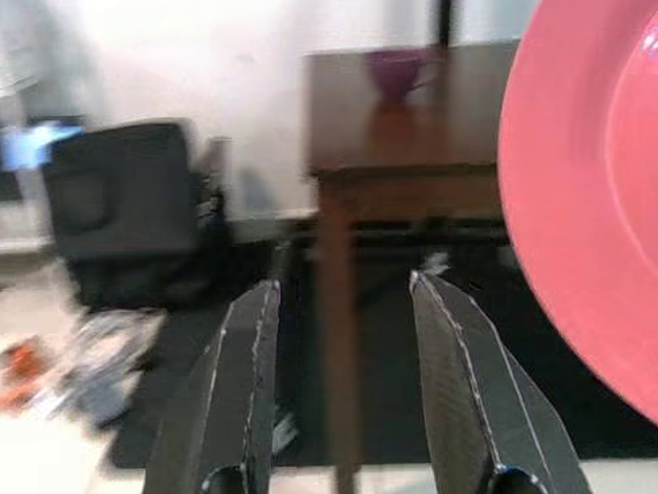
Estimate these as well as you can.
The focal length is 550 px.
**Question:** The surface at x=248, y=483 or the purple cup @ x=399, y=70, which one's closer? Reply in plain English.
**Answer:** The surface at x=248, y=483 is nearer the lens.

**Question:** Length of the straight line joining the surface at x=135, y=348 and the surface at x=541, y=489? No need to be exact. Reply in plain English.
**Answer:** Estimated: 120 centimeters.

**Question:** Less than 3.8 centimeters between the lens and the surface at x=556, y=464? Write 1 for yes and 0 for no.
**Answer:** 0

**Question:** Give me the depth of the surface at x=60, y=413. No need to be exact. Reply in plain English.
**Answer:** 103 centimeters, roughly.

